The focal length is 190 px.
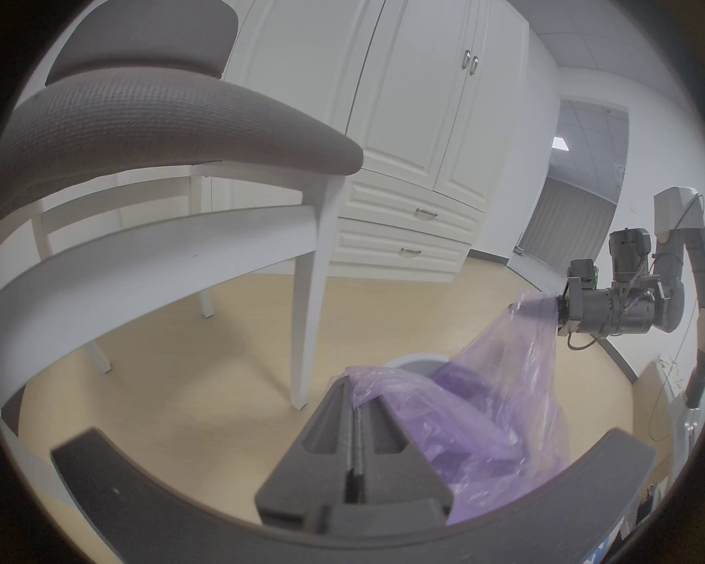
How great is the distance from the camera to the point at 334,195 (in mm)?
148

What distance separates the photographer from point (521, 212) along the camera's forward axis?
167.2 centimetres

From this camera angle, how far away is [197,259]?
7.8 cm

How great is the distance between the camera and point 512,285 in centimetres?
142.7

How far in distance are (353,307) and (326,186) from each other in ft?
1.846

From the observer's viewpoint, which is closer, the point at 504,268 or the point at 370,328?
the point at 370,328

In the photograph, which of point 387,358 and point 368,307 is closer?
point 387,358

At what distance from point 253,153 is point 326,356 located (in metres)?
0.477

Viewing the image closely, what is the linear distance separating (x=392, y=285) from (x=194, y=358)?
0.788 meters

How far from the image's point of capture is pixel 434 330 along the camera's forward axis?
660 mm

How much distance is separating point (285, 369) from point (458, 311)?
763mm

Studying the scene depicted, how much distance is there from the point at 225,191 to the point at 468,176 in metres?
0.956

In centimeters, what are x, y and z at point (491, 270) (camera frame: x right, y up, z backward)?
(137.0, 11.9, -161.1)

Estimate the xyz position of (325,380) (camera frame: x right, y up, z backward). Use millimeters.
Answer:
(-64, -233, -419)

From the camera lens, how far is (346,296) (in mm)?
724

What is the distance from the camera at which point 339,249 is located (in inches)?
29.31

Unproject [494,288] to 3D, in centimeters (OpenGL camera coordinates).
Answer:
(105.3, -4.1, -121.4)

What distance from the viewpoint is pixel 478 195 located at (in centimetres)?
76.4

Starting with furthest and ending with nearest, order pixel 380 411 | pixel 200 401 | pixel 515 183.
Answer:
1. pixel 515 183
2. pixel 200 401
3. pixel 380 411

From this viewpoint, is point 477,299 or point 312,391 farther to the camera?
point 477,299

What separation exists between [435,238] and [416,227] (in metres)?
0.139

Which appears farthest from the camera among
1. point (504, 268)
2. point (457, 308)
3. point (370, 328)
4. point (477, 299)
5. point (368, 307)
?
point (504, 268)

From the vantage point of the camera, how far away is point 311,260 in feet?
0.552
